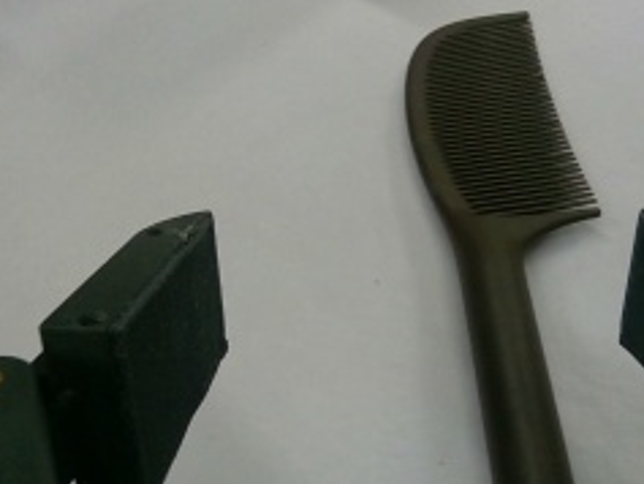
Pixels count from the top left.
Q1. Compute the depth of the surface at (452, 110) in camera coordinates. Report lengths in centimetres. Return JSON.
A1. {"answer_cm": 20.6}

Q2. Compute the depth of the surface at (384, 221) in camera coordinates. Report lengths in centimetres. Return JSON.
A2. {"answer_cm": 19.7}

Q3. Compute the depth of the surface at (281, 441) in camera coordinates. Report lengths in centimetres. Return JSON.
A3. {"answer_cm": 16.7}

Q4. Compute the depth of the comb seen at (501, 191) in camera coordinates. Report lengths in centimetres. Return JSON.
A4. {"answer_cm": 18.0}

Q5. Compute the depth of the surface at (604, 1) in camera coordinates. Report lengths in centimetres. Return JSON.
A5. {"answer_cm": 22.3}

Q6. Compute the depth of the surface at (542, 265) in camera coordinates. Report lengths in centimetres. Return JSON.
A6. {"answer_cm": 17.2}

